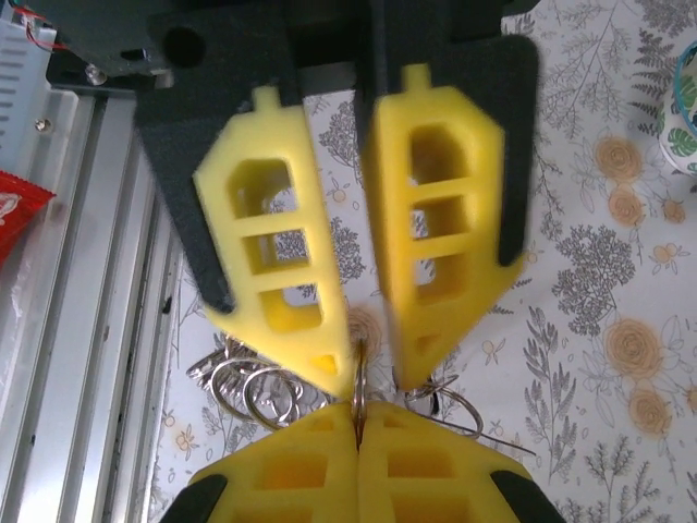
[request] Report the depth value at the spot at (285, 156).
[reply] The camera is 6.8 cm from the spot at (285, 156).
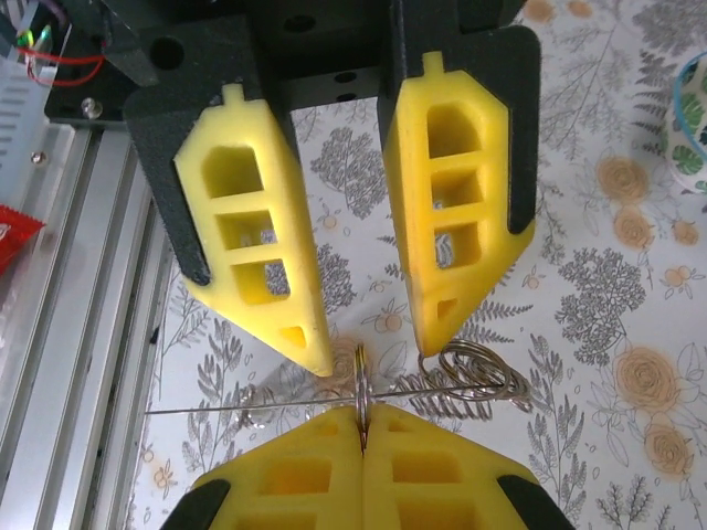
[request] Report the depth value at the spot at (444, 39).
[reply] The camera is 7.8 cm from the spot at (444, 39).
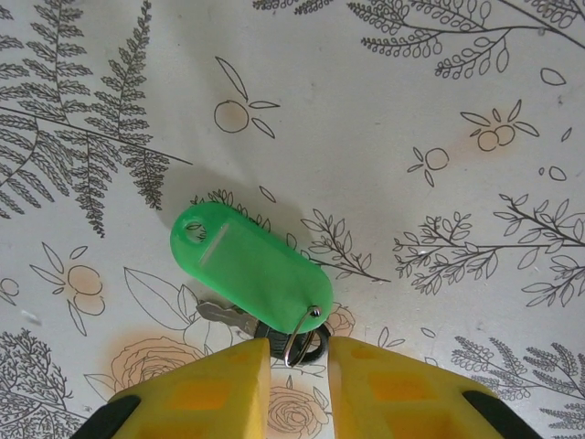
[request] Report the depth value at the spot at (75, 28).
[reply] The camera is 8.2 cm from the spot at (75, 28).
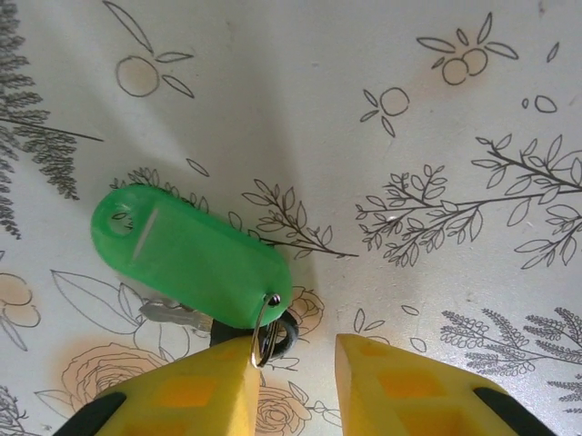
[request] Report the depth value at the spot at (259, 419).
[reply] The camera is 10.9 cm from the spot at (259, 419).
